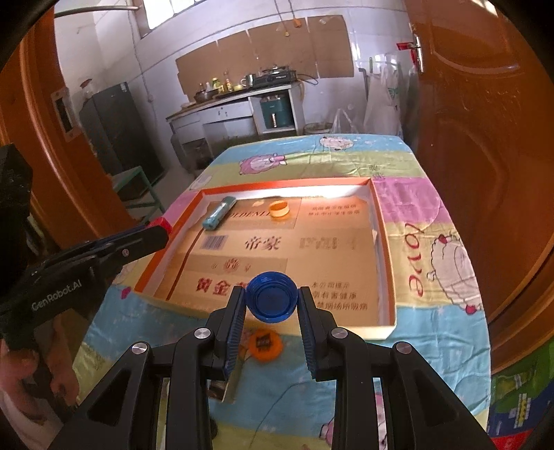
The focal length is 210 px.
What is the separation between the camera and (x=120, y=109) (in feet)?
5.57

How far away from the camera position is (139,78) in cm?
175.3

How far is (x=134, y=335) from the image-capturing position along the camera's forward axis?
21.6 centimetres

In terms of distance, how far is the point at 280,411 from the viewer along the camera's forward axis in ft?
0.45

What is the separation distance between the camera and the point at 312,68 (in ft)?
4.85

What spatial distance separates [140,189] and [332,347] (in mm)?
2782

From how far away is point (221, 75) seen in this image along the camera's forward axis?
1.68m

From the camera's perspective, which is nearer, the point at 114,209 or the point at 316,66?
the point at 114,209

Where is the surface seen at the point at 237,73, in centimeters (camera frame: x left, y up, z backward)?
(35.9, 162.6, -164.9)

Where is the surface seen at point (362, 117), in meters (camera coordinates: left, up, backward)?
(-0.761, 1.019, -1.497)

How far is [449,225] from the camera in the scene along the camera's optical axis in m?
0.23

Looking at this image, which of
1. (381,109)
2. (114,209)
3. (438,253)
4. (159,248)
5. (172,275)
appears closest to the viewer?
(159,248)

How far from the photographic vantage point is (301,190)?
1.102ft

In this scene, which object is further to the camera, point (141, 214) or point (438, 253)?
point (141, 214)

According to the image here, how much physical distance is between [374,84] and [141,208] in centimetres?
227.7

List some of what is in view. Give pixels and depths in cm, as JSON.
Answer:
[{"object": "blue bottle cap", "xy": [271, 300], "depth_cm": 12.0}, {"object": "light-blue lighter", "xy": [218, 212], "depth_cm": 34.2}, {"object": "yellow cap", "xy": [279, 209], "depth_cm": 31.0}]

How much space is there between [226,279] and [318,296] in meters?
0.11

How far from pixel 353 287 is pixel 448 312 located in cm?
11.5
